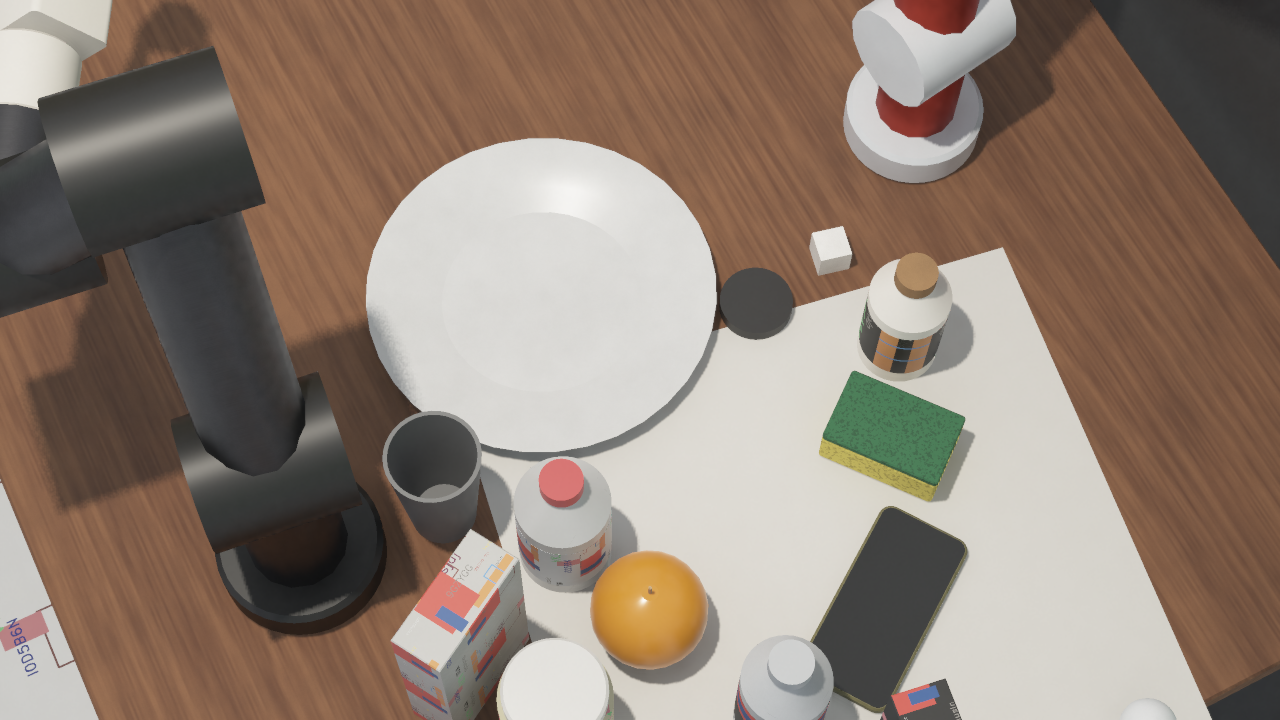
Is the bottle at (904, 318) more than 1 m from where the picture was taken? yes
Is the box at (463, 632) more than 1 m from where the picture was taken? yes
Is the surface at (1110, 97) more than 3 m from where the picture was taken? no
Is the sponge at (891, 435) more than 0.8 m from where the picture was taken? yes
Is the surface at (896, 401) more than 2.7 m from where the picture was taken? no
Is the surface at (640, 233) more than 0.71 m from where the picture was taken? yes
